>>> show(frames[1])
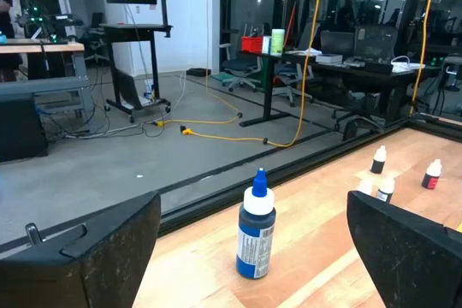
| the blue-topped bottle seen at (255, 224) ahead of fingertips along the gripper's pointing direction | 115 millimetres. |
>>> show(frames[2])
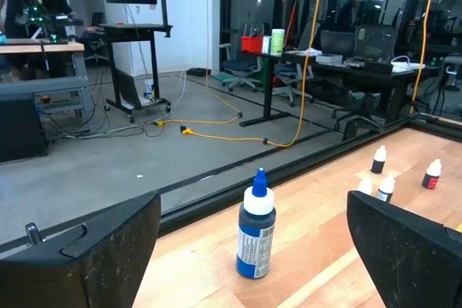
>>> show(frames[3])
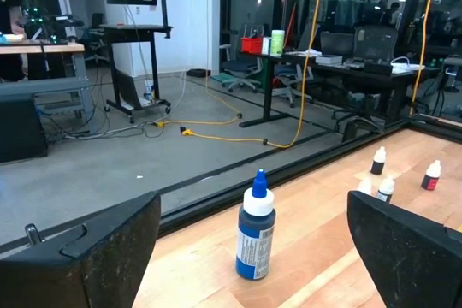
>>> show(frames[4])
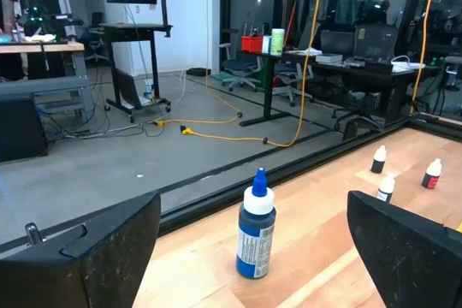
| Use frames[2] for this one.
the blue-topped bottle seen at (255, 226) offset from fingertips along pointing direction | 115 millimetres. |
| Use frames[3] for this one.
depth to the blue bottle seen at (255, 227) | 247 millimetres. |
